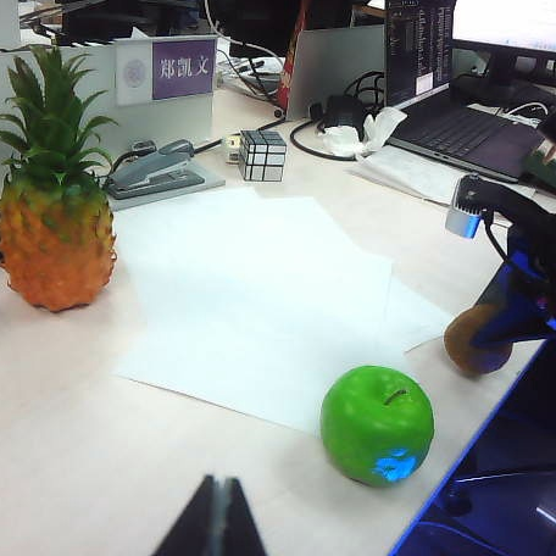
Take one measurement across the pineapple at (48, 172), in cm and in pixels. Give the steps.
True span ≈ 22.3 cm
Edges: (48, 49), (50, 310)
Span in pixels = sqrt((50 - 48)^2 + (310 - 49)^2) = 261 px
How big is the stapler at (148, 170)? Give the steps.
True span ≈ 11.4 cm
Edges: (107, 180), (189, 162)
Span in pixels = sqrt((189 - 107)^2 + (180 - 162)^2) = 84 px
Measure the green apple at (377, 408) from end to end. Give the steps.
True span ≈ 8.0 cm
Edges: (377, 367), (377, 485)
Span in pixels = 485 - 367 = 118 px
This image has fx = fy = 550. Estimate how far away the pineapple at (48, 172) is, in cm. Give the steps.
Depth = focal length * true span / span in pixels = 550 * 22.3 / 261 = 47.0 cm
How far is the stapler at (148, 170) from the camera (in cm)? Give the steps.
Depth = focal length * true span / span in pixels = 550 * 11.4 / 84 = 74.6 cm
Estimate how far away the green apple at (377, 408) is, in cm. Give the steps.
Depth = focal length * true span / span in pixels = 550 * 8.0 / 118 = 37.3 cm
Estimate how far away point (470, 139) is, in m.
1.06
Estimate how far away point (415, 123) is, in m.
1.10
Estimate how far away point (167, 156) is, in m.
0.73
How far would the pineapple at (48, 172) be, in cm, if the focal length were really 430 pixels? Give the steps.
Depth = focal length * true span / span in pixels = 430 * 22.3 / 261 = 36.7 cm
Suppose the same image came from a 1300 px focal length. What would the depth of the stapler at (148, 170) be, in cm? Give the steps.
Depth = focal length * true span / span in pixels = 1300 * 11.4 / 84 = 176.4 cm
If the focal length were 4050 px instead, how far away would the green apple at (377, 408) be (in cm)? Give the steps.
Depth = focal length * true span / span in pixels = 4050 * 8.0 / 118 = 274.6 cm
